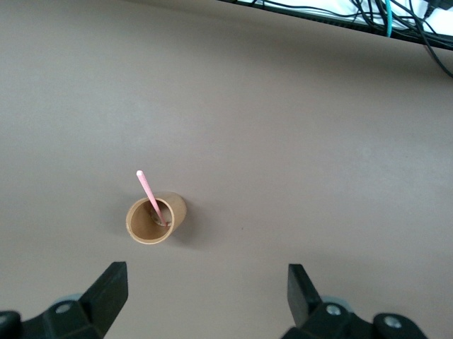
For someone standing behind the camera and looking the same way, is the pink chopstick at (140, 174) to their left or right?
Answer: Left
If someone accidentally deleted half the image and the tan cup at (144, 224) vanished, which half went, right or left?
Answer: Left
